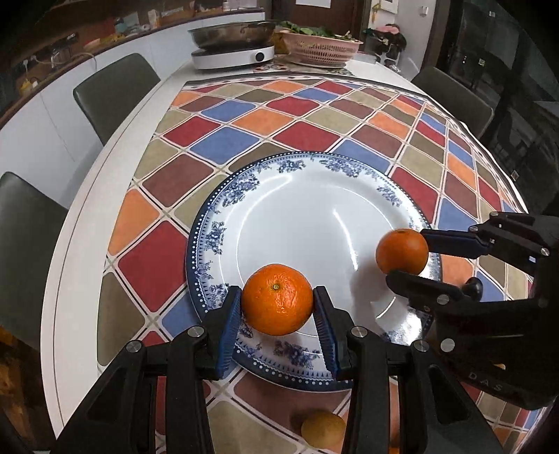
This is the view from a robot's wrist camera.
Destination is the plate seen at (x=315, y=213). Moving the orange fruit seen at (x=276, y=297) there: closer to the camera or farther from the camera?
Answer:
farther
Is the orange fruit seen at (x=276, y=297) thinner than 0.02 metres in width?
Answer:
No.
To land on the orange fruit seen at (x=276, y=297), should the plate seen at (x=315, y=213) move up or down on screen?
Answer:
down
